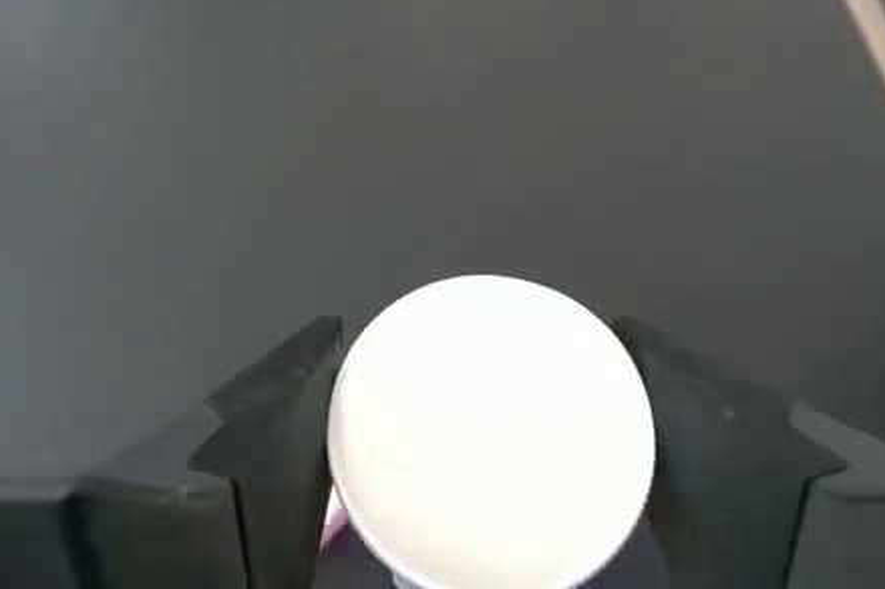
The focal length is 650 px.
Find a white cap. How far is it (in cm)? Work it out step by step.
Pixel: (489, 425)
Opposite edges: (328, 432), (652, 432)
Span in pixels = 652 - 328 = 324 px
Real span ≈ 4.2 cm
Distance = focal length · real span / span in pixels = 650 · 4.2 / 324 = 8.4 cm
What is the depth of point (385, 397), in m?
0.088
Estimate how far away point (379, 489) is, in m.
0.082
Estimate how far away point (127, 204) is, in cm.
23.2
